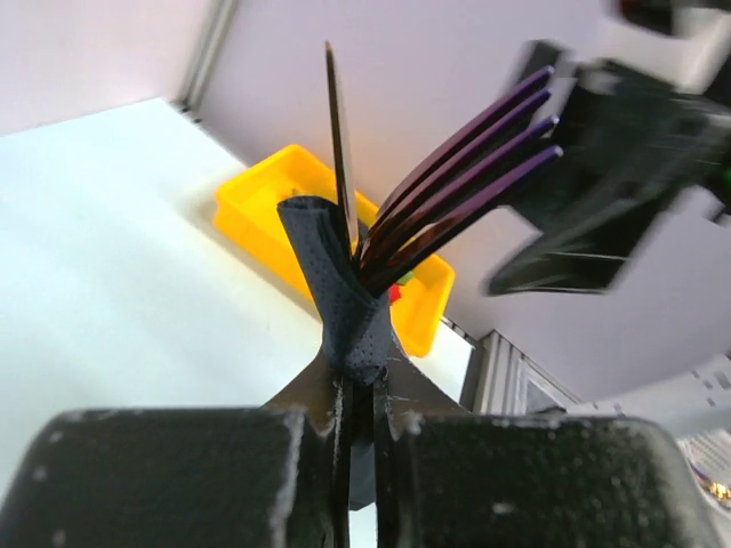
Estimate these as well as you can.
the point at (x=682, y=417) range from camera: 47 centimeters
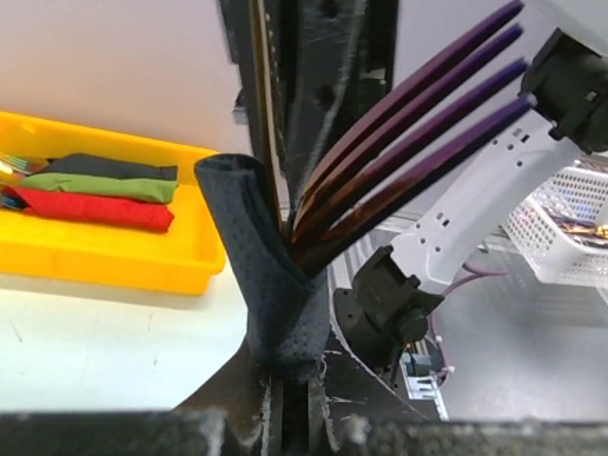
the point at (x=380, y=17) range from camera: 23 centimeters
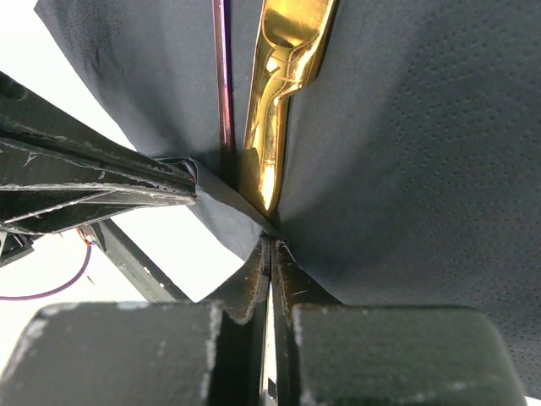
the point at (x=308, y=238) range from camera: 14 centimeters
